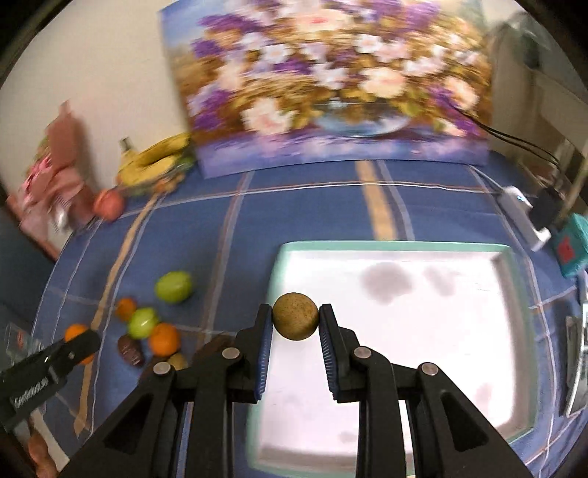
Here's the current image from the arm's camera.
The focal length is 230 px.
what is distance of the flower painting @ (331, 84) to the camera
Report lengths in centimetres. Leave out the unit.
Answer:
27.8
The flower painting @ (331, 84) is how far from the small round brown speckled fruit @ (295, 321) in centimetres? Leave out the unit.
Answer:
34.7
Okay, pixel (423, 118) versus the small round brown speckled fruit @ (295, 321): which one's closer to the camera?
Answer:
small round brown speckled fruit @ (295, 321)
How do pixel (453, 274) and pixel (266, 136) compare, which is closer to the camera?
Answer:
pixel (453, 274)
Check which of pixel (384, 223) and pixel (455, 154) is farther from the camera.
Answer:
pixel (455, 154)
